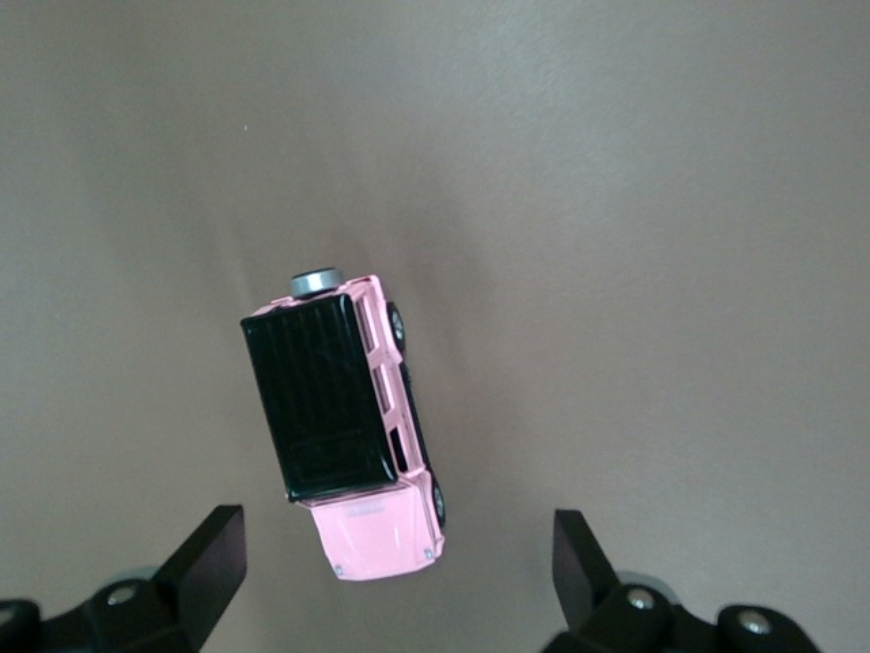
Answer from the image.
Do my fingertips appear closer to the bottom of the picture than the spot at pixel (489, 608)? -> no
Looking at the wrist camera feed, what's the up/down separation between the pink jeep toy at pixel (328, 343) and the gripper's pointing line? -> 5.4 centimetres up
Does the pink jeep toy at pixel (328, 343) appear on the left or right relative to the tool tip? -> left
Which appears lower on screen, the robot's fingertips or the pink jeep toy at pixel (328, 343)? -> the robot's fingertips
